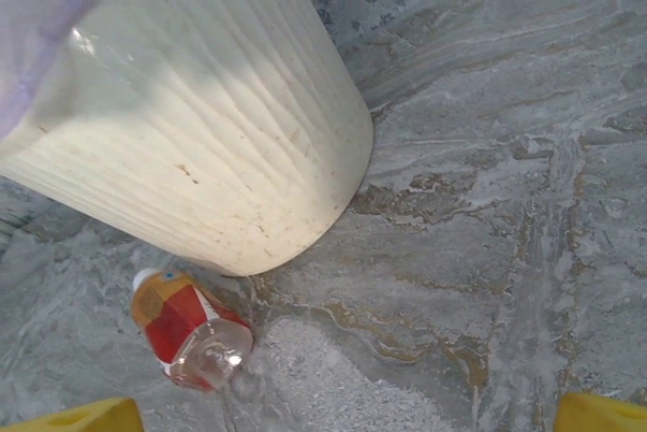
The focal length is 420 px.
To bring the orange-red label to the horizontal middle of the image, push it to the right.
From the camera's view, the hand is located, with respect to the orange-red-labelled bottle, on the right.
